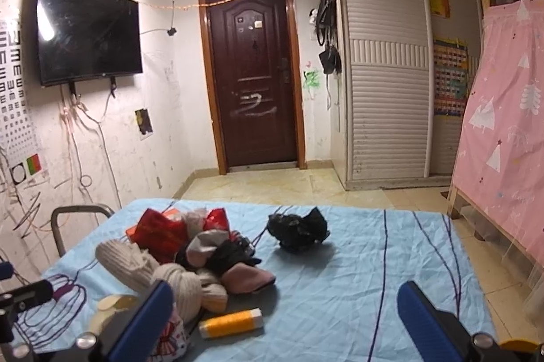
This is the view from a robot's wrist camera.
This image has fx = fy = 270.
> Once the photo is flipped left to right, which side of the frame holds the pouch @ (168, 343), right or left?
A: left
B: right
B
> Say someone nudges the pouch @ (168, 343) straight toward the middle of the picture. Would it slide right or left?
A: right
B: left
A
